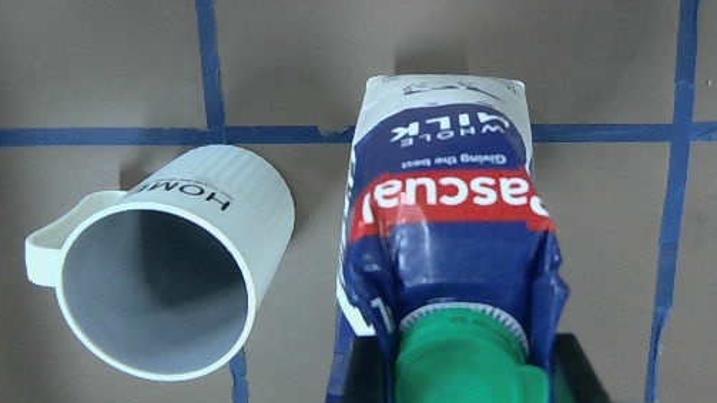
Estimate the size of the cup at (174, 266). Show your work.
True size ≈ 11.5 cm
Edges: (76, 334), (286, 190)
Size in the image = √((286 - 76)² + (334 - 190)²) = 255 px
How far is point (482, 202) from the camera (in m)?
0.155
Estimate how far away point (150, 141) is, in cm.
35.7
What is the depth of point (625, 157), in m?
0.350
